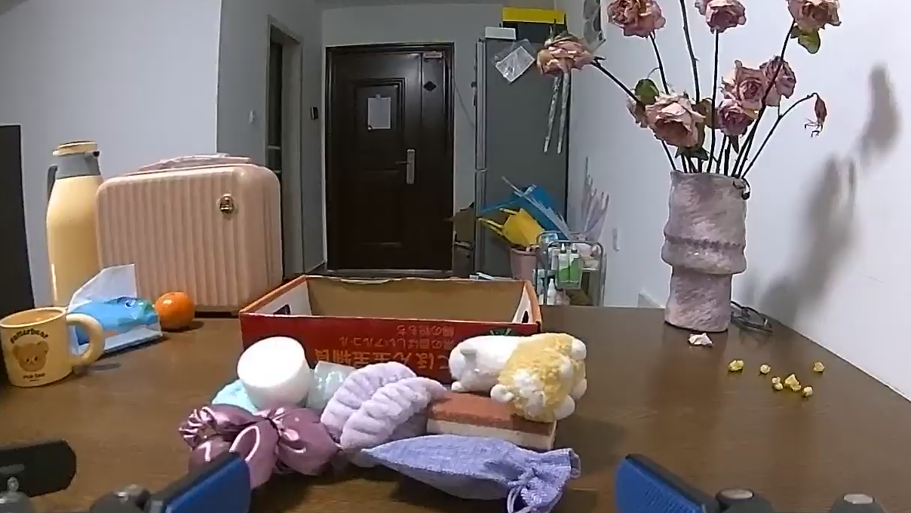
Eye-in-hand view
In the frame, the pink case near x=196, y=225 relative to the lilac cloth near x=468, y=467 is on the left.
Toward the pink case near x=196, y=225, the lilac cloth near x=468, y=467 must move in the image in this vertical direction: up.
toward the pink case near x=196, y=225, the camera-relative depth direction for the lilac cloth near x=468, y=467: farther
